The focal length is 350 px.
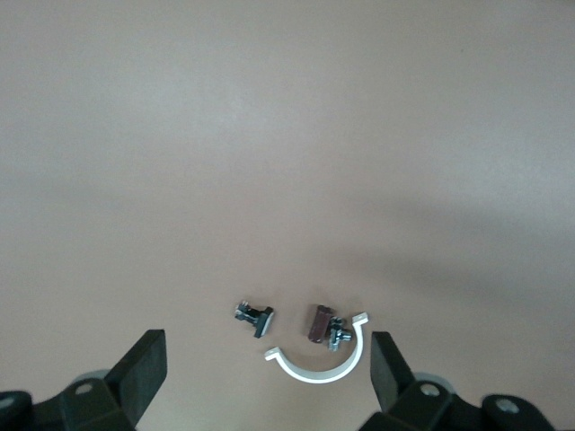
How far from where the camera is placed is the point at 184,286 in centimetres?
64.5

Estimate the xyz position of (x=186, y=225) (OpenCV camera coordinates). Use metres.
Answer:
(-0.186, 0.012, 0.625)

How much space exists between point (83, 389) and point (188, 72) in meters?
0.569

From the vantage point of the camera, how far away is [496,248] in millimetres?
584

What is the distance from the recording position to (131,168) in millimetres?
614

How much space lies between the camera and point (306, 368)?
2.141 ft

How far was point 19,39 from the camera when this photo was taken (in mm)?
590

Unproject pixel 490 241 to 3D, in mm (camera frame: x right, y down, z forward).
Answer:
(337, 38, 583)

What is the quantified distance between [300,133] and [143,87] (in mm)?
279

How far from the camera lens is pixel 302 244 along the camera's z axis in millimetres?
612

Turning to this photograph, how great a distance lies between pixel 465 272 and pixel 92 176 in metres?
0.679

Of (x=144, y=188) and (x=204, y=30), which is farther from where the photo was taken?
(x=144, y=188)

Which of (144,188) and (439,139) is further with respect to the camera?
(144,188)

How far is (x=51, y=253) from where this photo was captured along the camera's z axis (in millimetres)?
656

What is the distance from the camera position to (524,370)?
0.617 m

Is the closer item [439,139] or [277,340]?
[439,139]

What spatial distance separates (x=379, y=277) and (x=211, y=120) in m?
0.396

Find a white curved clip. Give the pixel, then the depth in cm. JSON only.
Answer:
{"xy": [322, 377], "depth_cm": 63.5}
